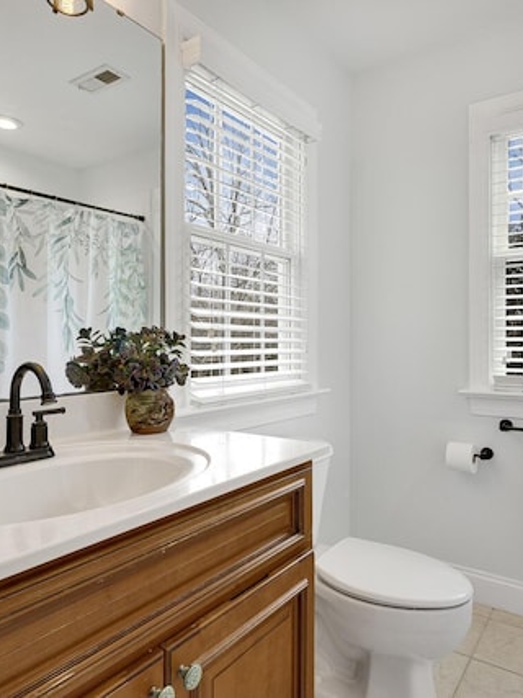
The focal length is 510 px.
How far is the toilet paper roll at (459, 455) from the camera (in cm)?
226.6
